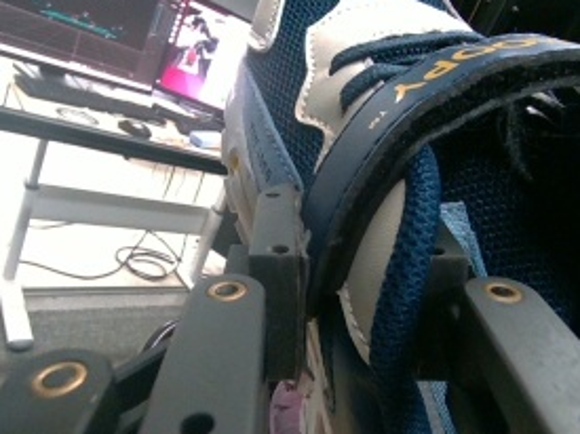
Does the gap between the lens and the surface at (106, 171) exceed 90 centimetres?

Yes

If I'm looking through this camera, how far away is the surface at (460, 348) in cm? A rough figure will do. Leave out the unit.

8

Which object, the surface at (519, 329) or the surface at (62, 296), has more distance to the camera?

surface at (62, 296)

What's the spatial distance between the surface at (519, 329) and the surface at (317, 296) in cm? A rough figure will do. Leave out the unit.

4

Depth estimate for the surface at (505, 304), please. Give it in cm. A rough figure will do. Leave out the unit.

7

